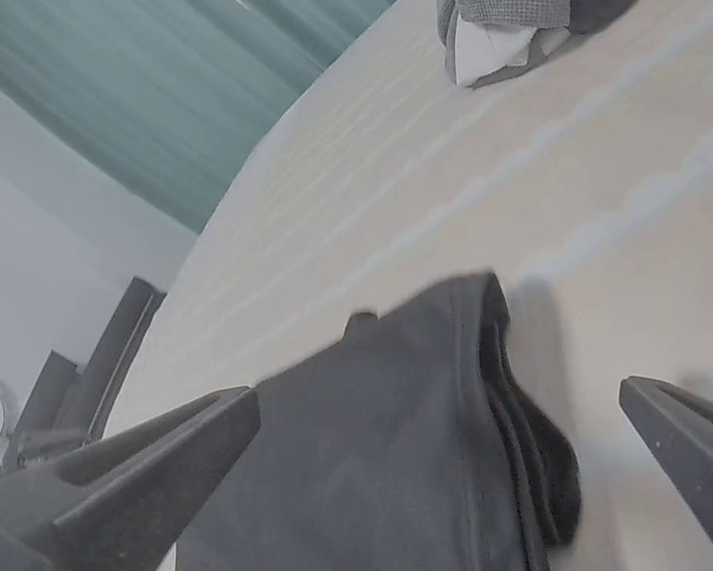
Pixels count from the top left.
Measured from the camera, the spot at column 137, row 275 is 2.45 m away.
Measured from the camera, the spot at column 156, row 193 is 2.45 m away.
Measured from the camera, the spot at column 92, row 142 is 2.17 m away.
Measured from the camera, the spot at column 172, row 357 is 0.69 m away.
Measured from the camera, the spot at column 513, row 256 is 0.17 m away.
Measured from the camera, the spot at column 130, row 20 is 1.49 m away.
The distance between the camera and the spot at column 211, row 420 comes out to 0.09 m.
